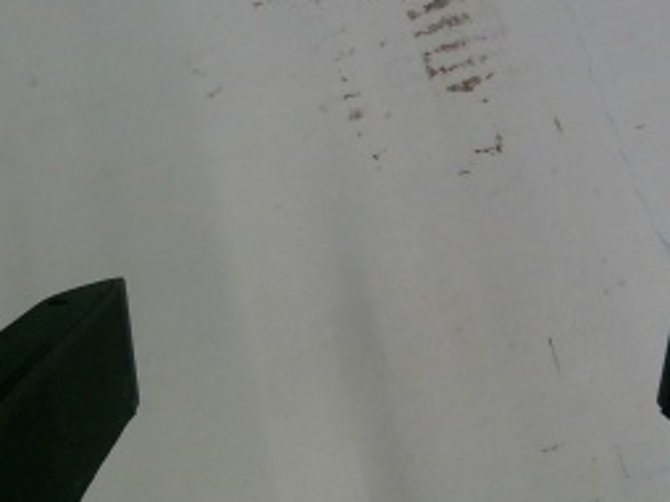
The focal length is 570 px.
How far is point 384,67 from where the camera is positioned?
276 mm

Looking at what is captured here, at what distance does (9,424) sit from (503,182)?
0.24 metres

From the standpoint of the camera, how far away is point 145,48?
28.0 centimetres

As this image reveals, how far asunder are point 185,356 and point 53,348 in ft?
0.59

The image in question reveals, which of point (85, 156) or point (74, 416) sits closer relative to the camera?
point (74, 416)

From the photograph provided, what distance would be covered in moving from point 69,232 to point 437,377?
17.7cm

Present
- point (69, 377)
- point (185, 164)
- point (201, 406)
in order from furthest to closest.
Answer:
1. point (185, 164)
2. point (201, 406)
3. point (69, 377)

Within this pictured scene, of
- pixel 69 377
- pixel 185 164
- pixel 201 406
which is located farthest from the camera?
pixel 185 164

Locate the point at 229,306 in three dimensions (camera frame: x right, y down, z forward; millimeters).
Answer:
(-46, 24, 253)

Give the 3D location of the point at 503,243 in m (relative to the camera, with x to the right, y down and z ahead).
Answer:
(0.076, -0.003, 0.257)

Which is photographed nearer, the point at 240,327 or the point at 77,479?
the point at 77,479

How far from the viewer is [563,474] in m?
0.23

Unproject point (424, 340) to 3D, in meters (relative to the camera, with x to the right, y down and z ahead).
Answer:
(0.039, 0.039, 0.248)

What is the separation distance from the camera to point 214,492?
236mm

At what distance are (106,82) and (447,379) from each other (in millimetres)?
211

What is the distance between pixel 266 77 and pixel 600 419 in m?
0.22

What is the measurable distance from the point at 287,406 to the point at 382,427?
4.1 cm

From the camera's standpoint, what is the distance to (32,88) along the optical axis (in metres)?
0.28

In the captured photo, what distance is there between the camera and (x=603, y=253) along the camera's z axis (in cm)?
25.5

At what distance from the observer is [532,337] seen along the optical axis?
0.813 feet

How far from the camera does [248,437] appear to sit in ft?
0.79

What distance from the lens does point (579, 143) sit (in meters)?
0.27

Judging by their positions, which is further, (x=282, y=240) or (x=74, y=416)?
(x=282, y=240)
